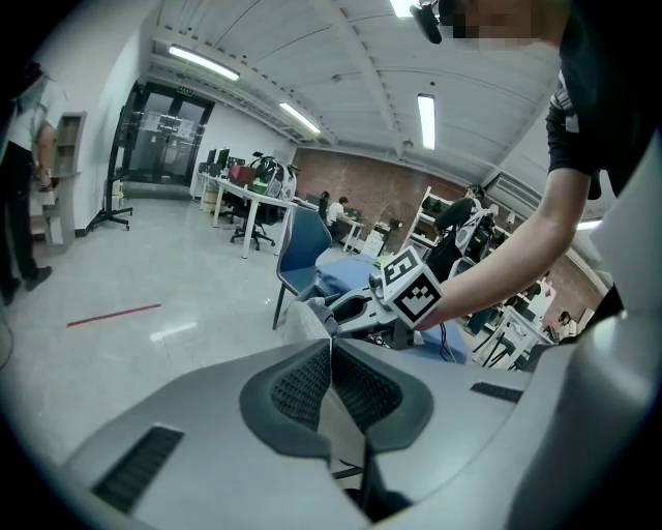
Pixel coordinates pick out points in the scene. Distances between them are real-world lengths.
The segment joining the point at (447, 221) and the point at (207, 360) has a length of 2.06 m.
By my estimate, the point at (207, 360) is 0.64 m from the camera.
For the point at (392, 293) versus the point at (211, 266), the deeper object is the point at (211, 266).
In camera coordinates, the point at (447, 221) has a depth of 1.22 m.
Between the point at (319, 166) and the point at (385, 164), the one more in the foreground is the point at (385, 164).
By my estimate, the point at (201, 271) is 1.24 m from the camera.
